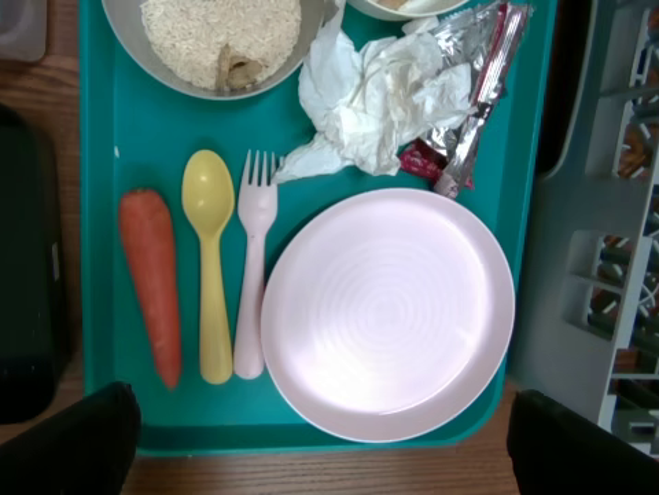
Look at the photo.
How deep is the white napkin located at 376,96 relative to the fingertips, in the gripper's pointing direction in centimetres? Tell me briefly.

Around 21.7 cm to go.

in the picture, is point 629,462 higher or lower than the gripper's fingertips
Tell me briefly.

Point 629,462 is lower in the picture.

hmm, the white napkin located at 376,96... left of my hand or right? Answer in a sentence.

I'd say right.

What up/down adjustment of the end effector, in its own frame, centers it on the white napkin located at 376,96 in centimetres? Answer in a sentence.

It's 3.5 cm up.

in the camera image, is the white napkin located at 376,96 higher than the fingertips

Yes.

